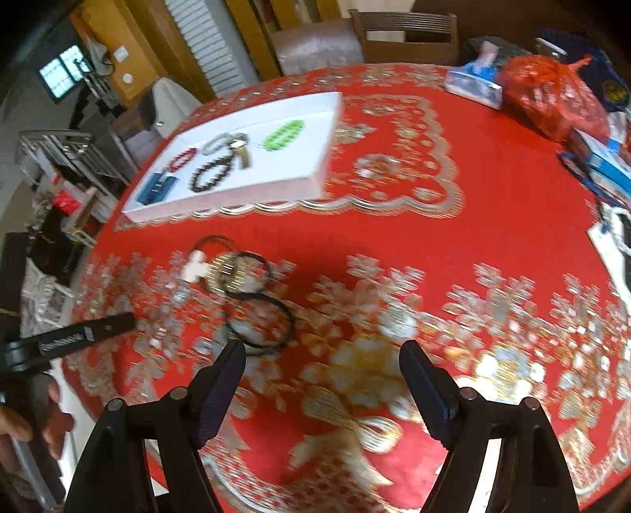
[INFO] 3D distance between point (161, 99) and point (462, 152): 106.2 centimeters.
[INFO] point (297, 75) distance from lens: 46.7 centimeters.
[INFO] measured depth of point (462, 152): 21.9 centimeters.
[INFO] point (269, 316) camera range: 18.8 centimeters.
